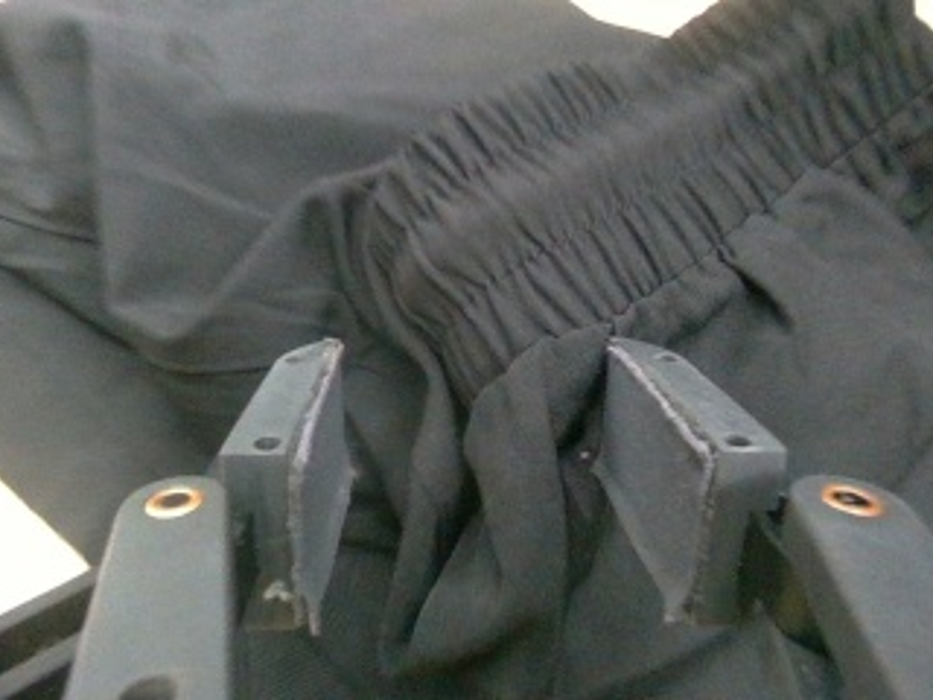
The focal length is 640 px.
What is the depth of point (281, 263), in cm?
12.0
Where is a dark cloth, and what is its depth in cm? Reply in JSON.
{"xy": [730, 193], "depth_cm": 12.0}
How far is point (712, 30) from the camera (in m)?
0.131
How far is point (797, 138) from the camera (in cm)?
13.0
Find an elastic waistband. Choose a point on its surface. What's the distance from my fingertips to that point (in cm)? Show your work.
Where the fingertips would meet: pixel (468, 392), depth ≈ 11.4 cm
Elastic waistband: pixel (584, 182), depth ≈ 10.6 cm
Forward = object depth - fingertip depth = 10.6 - 11.4 = -0.8 cm
Right of the fingertips ≈ 1.9 cm
Down from the fingertips ≈ -3.6 cm
Total distance = √(forward² + right² + down²) = √((-0.8)² + 1.9² + (-3.6)²) = 4.1 cm
